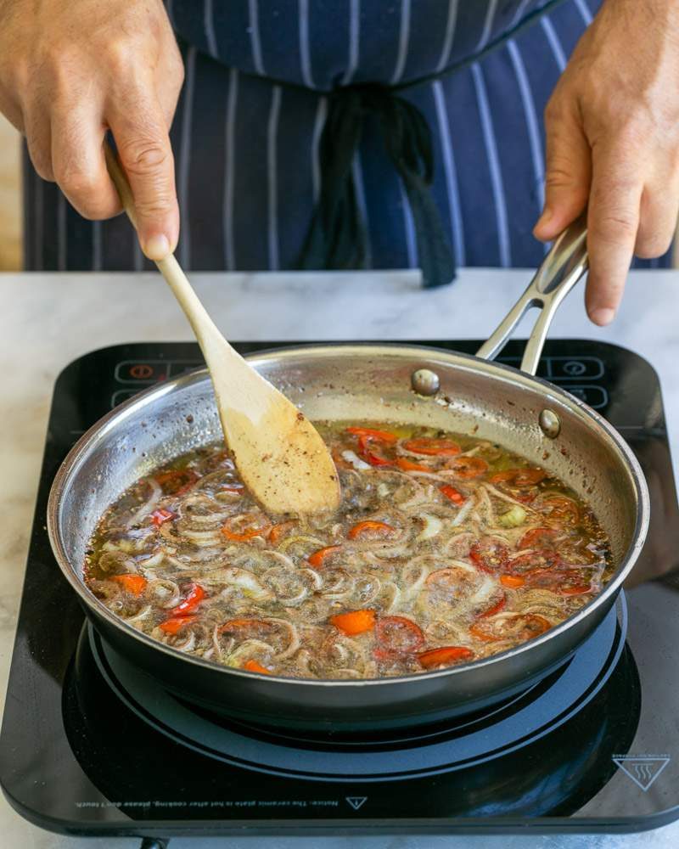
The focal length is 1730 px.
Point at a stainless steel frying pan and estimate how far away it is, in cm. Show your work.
Location: (378, 400)
Opposite edges: (73, 582), (616, 434)
Size in pixels = sqrt((616 - 73)**2 + (582 - 434)**2) = 563 px
Real size ~ 26.1 cm
Distance from the camera = focal length * real size / size in pixels = 1730 * 26.1 / 563 = 80.2 cm
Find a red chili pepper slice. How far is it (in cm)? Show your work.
Location: (444, 656)
Opposite edges: (418, 660), (473, 652)
Size in pixels = sqrt((473 - 418)**2 + (660 - 652)**2) = 56 px
Real size ~ 2.2 cm
Distance from the camera = focal length * real size / size in pixels = 1730 * 2.2 / 56 = 68.0 cm
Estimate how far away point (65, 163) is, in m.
0.776
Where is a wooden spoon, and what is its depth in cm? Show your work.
Location: (252, 406)
Opposite edges: (104, 146), (316, 510)
Size in pixels = sqrt((316 - 104)**2 + (510 - 146)**2) = 421 px
Real size ~ 19.4 cm
Distance from the camera = focal length * real size / size in pixels = 1730 * 19.4 / 421 = 79.7 cm
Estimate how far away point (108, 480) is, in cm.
81.0
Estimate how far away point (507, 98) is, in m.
1.086
